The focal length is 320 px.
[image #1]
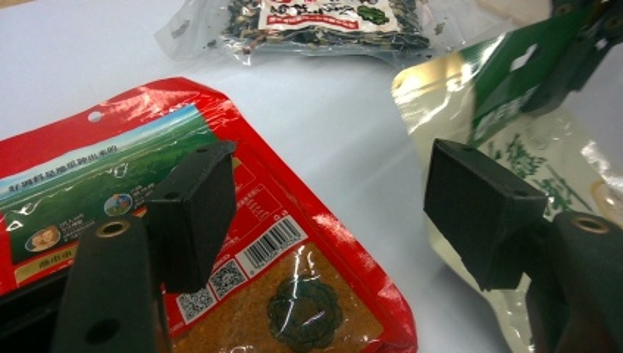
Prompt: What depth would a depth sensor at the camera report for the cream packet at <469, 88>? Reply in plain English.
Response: That's 12.8 cm.

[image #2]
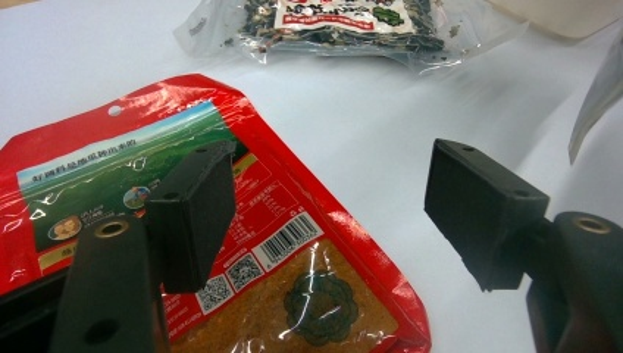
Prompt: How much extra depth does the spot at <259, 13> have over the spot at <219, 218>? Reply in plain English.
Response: Approximately 18.1 cm.

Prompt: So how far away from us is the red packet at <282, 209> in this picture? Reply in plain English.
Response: I'd say 15.6 cm.

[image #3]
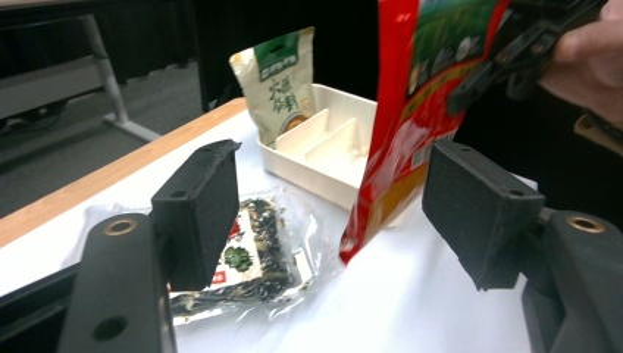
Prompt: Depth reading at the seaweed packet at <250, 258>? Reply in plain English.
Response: The seaweed packet at <250, 258> sits about 32.5 cm away.

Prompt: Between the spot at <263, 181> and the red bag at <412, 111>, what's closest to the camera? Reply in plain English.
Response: Should be the red bag at <412, 111>.

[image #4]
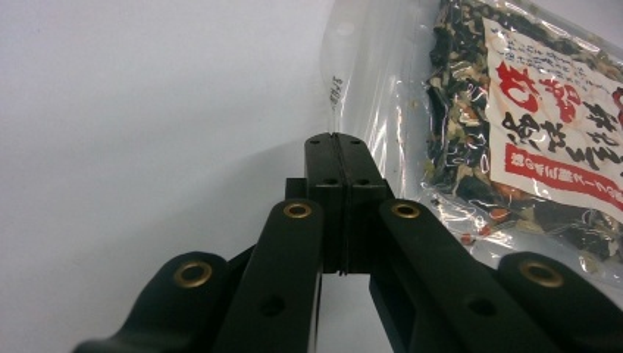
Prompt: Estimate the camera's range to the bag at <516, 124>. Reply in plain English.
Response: The depth is 13.8 cm.

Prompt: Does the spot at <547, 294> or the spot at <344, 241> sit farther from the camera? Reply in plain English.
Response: The farther one is the spot at <344, 241>.

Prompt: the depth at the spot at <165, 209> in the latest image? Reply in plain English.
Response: The camera is 9.8 cm from the spot at <165, 209> in the latest image.

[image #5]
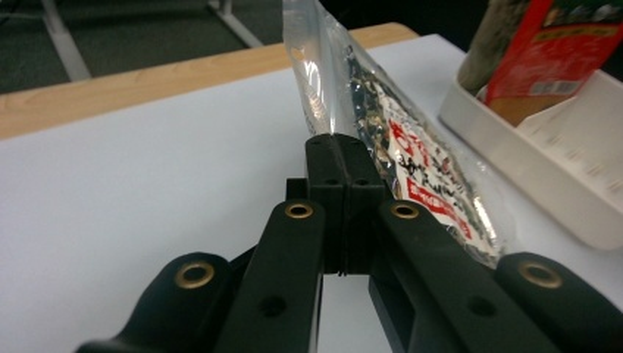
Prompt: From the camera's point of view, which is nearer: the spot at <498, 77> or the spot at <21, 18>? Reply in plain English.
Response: Should be the spot at <498, 77>.

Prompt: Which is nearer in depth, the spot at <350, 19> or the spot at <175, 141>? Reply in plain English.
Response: I'd say the spot at <175, 141>.

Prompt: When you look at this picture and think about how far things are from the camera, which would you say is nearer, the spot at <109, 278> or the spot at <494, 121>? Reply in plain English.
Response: The spot at <109, 278>, I think.

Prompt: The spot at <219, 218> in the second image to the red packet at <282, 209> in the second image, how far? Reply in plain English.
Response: Best guess: 6.4 cm.

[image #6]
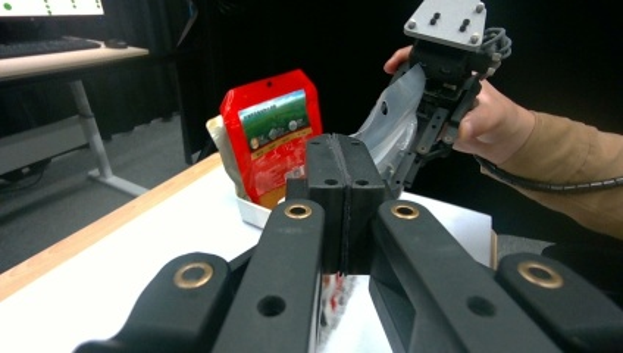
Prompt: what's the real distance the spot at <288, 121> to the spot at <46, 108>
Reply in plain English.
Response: About 188.3 cm.

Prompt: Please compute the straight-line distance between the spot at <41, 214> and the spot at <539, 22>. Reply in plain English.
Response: Roughly 213.8 cm.

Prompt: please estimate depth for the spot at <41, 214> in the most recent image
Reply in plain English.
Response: Its depth is about 152.2 cm.

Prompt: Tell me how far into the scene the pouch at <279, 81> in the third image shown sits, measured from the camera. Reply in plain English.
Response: 43.3 cm, roughly.

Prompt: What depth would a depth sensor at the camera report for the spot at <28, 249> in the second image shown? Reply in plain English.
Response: About 14.7 cm.

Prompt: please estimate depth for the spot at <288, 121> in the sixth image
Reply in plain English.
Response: Depth: 46.6 cm.

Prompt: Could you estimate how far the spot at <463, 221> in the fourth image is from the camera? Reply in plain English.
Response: Roughly 11.4 cm.

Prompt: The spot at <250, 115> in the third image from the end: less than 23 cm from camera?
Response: yes

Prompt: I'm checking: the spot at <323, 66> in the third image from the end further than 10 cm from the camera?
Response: yes

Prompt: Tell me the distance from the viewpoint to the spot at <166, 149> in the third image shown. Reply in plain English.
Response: That's 52.2 cm.

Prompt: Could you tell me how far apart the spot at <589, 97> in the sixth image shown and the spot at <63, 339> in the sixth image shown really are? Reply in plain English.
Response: Approximately 129.3 cm.

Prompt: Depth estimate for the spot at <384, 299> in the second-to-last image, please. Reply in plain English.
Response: I'd estimate 7.7 cm.

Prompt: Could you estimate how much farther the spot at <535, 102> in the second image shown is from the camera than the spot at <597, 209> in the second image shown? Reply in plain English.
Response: 5.8 cm more distance.

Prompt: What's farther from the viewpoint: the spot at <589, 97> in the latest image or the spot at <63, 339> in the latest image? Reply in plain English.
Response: I'd go with the spot at <589, 97> in the latest image.

